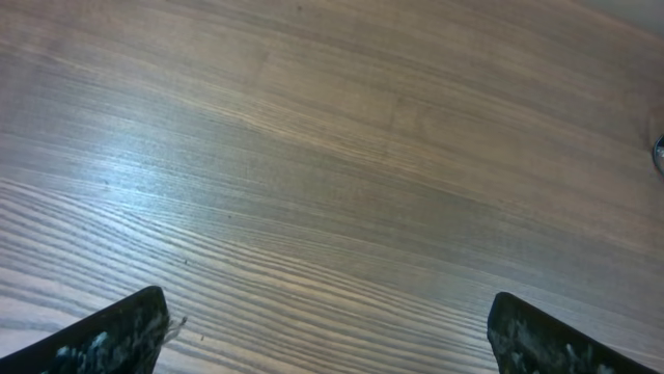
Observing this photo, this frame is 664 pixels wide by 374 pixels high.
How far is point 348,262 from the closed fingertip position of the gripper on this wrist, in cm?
24.8

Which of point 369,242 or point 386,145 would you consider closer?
point 369,242

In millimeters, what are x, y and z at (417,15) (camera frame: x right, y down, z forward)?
(116, -235, 456)

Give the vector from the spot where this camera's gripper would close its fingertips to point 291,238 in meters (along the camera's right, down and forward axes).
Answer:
(-0.040, 0.016, 0.240)

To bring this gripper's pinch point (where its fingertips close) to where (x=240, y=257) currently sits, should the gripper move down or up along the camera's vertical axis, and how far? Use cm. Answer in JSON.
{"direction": "down", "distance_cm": 3.2}

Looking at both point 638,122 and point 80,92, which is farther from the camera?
point 638,122

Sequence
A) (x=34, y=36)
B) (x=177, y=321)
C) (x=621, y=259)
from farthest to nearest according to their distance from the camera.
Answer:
(x=621, y=259), (x=34, y=36), (x=177, y=321)

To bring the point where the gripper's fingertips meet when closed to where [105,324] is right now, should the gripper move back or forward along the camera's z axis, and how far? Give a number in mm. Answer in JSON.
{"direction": "back", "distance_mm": 26}

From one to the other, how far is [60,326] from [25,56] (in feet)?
0.877

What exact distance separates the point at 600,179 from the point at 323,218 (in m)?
0.373

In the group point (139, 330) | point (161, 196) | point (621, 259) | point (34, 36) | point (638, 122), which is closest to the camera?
point (139, 330)

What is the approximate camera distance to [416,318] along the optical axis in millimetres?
337

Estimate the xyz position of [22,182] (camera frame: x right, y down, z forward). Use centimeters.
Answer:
(-28.1, -0.5, 30.2)

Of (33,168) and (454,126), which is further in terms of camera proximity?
(454,126)

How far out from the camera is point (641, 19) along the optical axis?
0.542 meters

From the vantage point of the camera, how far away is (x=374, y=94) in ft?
1.327

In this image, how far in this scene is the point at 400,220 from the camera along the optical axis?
0.363 metres

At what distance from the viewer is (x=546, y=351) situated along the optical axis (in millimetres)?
72

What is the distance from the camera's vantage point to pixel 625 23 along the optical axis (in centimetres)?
53.9

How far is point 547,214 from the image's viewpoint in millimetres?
403

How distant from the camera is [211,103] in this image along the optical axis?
1.180 ft

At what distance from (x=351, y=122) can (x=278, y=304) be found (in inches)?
8.30

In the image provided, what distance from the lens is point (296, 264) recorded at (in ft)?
1.078

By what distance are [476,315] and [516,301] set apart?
0.303 metres

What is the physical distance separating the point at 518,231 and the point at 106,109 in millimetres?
464

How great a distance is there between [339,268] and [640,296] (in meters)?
0.367

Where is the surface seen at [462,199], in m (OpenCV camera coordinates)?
(0.149, 0.014, 0.386)
